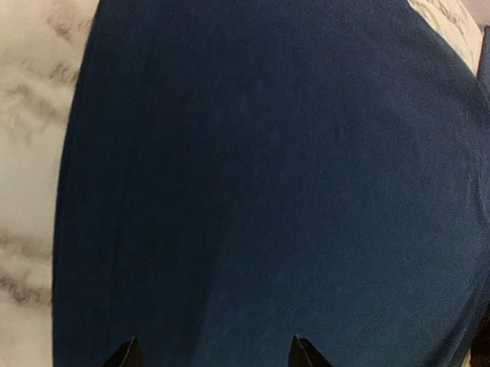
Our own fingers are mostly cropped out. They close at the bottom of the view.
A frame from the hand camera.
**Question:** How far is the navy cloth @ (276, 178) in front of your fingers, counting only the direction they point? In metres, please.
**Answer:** 0.082

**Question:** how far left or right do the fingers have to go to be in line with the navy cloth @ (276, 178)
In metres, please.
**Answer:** right by 0.031

